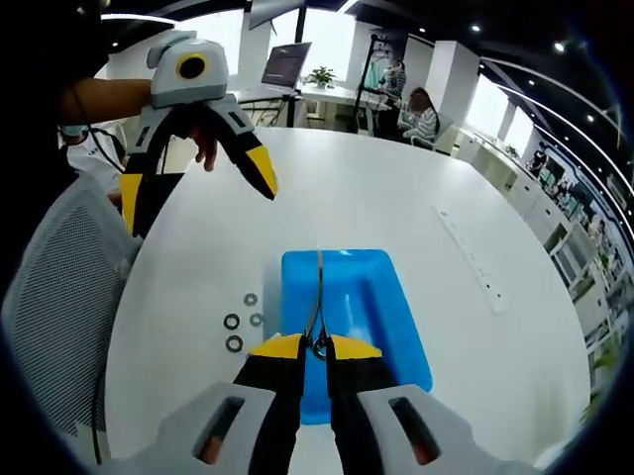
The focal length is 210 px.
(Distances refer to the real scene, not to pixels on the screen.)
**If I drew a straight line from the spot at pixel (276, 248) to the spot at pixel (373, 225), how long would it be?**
6.8 in.

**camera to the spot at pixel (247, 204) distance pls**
13.7 in.

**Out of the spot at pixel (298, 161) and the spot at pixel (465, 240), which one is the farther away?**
The spot at pixel (298, 161).

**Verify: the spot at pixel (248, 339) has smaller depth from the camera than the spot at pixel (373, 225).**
Yep.

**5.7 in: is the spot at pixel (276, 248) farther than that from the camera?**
Yep.

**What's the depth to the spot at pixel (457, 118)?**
114.9 in.

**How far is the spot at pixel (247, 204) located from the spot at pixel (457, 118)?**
178.7 in.

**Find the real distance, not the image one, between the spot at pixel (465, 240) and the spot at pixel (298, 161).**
16.8 in.

